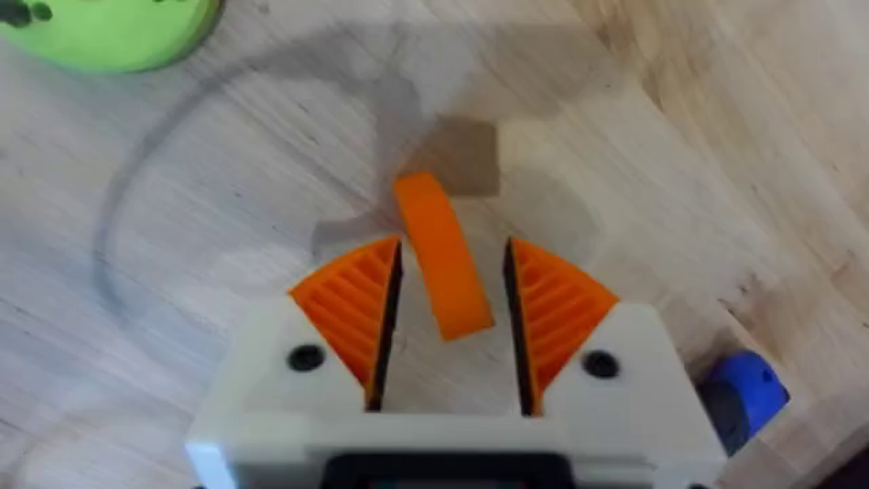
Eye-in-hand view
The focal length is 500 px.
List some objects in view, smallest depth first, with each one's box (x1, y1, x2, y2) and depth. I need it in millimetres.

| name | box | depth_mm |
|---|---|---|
| orange rectangular block | [394, 173, 494, 341] | 174 |
| lime green round object | [0, 0, 221, 72] | 184 |
| blue and black object | [698, 350, 790, 455] | 294 |

